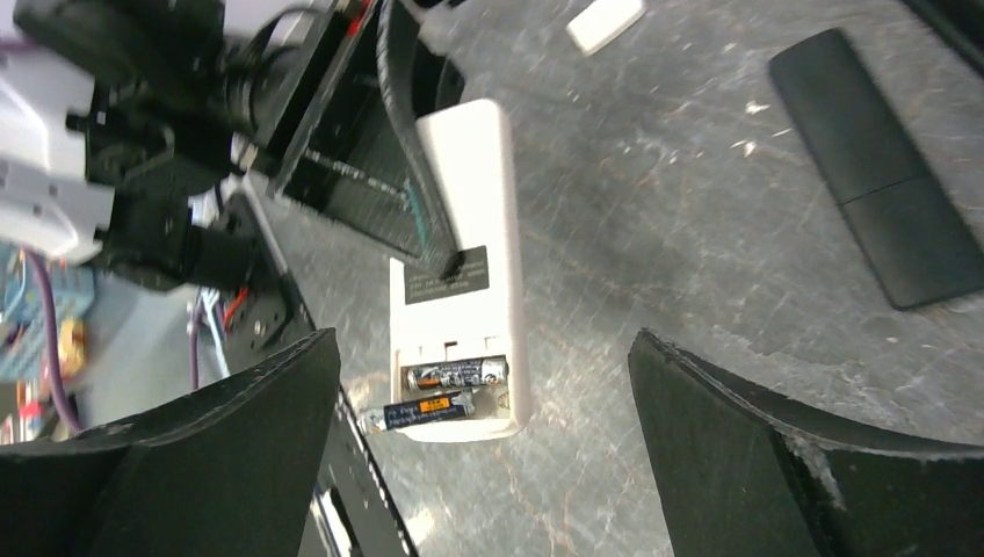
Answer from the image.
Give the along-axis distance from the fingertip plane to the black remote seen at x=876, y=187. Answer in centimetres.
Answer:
10.3 cm.
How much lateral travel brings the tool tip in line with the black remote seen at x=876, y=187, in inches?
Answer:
Right by 7.4 in.
